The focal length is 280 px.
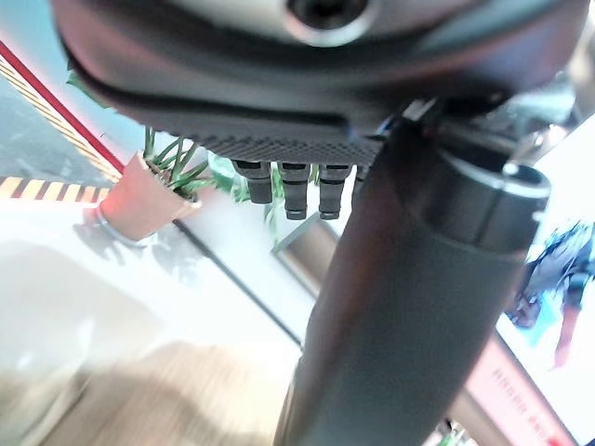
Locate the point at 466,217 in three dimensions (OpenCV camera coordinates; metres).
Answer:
(0.029, -0.003, 0.054)

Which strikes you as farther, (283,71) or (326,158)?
(326,158)

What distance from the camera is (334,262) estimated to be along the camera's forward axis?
7.9cm

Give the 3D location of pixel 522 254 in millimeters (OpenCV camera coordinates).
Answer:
(41, 4, 55)

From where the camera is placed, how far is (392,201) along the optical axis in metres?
0.061

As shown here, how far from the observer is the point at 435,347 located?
0.065 meters

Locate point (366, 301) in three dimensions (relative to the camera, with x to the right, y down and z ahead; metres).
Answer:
(0.013, 0.016, 0.068)

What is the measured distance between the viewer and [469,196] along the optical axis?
52 millimetres

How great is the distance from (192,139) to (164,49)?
0.028 meters

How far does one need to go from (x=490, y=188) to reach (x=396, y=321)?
0.034 metres

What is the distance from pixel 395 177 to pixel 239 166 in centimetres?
7.9

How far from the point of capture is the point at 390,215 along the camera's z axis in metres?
0.062

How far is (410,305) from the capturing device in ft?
0.207

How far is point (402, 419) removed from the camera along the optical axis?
0.073 metres

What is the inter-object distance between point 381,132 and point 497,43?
0.078ft

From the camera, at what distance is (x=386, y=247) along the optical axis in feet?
0.208

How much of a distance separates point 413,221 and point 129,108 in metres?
0.065

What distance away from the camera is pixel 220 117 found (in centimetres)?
6.2

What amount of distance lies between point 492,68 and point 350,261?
4.8 cm

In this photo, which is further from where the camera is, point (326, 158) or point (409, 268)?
point (326, 158)
